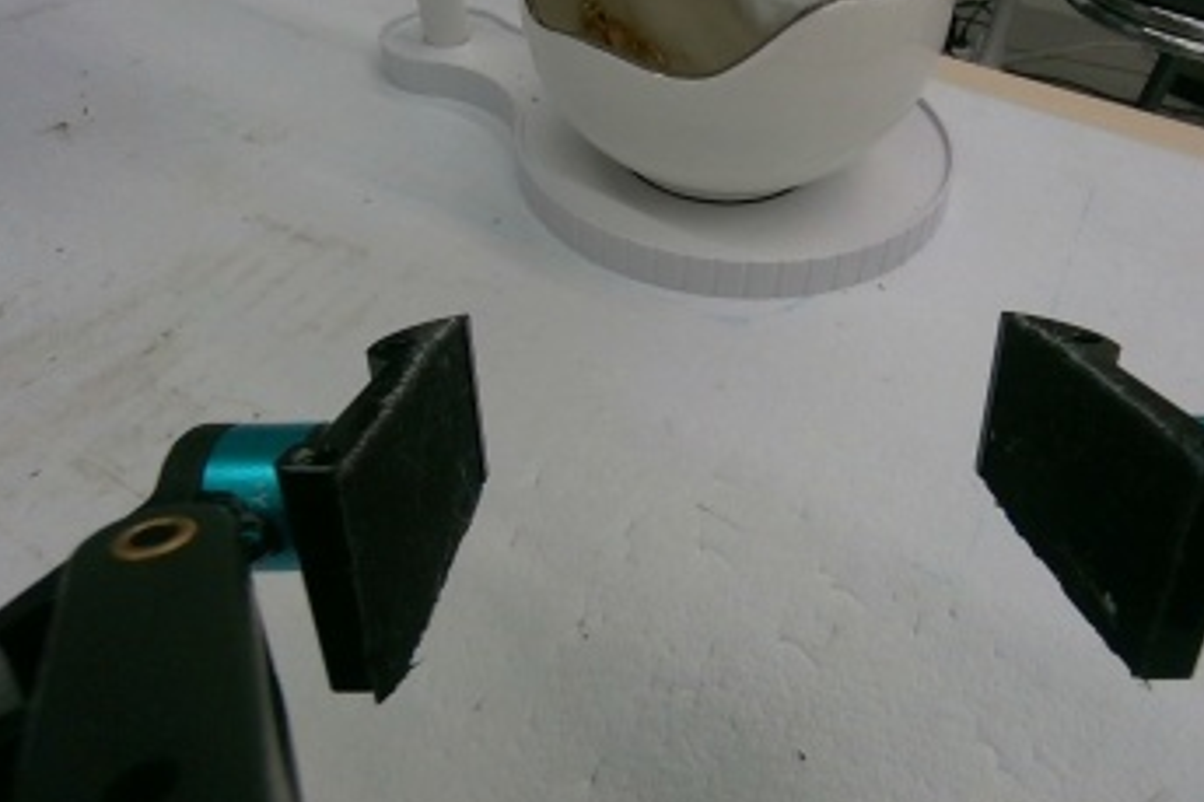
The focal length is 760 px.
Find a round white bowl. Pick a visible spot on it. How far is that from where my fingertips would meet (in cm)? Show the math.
Where the fingertips would meet: pixel (730, 464), depth: about 11.2 cm
Round white bowl: pixel (736, 134), depth: about 21.8 cm
Forward = object depth - fingertip depth = 21.8 - 11.2 = 10.6 cm
Right of the fingertips: about 1.0 cm
Down from the fingertips: about -8.7 cm
Distance = sqrt(forward^2 + right^2 + down^2) = sqrt(10.6^2 + 1.0^2 + (-8.7)^2) = 13.7 cm
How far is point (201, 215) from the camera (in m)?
0.267
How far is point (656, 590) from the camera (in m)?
0.181
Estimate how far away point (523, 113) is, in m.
0.294
